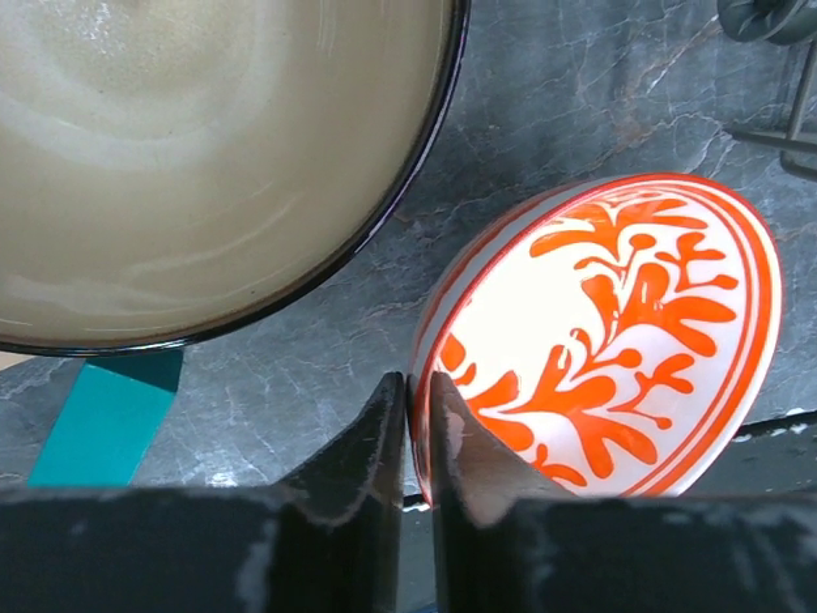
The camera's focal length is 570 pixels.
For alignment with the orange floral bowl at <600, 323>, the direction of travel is right.
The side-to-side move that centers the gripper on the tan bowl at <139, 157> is 7 cm to the left.
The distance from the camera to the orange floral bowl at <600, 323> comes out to 19 cm.
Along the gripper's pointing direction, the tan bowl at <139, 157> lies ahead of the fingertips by 4 cm.
